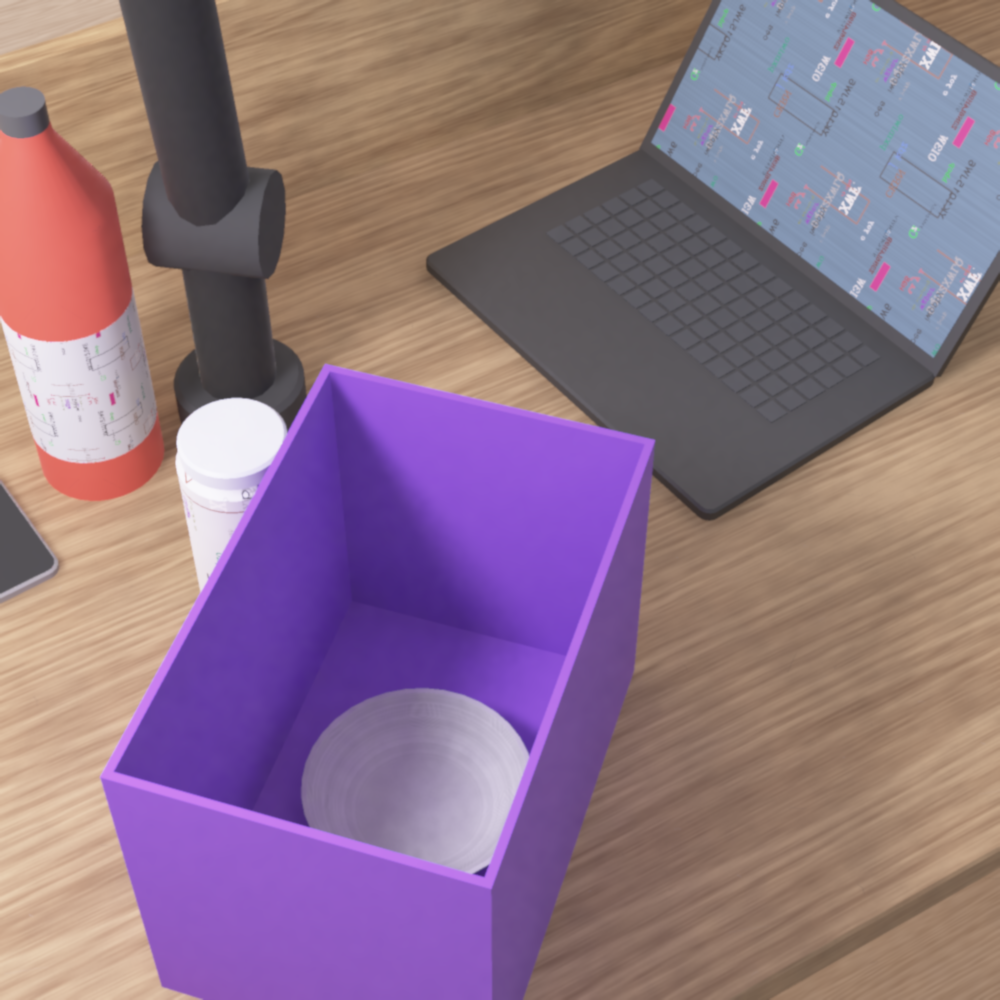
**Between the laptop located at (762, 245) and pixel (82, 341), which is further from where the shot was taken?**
laptop located at (762, 245)

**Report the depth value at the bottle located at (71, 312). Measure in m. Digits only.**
1.19

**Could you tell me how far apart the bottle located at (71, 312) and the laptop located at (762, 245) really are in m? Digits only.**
0.57

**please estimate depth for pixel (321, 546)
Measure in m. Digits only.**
1.16

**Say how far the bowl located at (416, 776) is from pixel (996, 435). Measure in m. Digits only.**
0.51

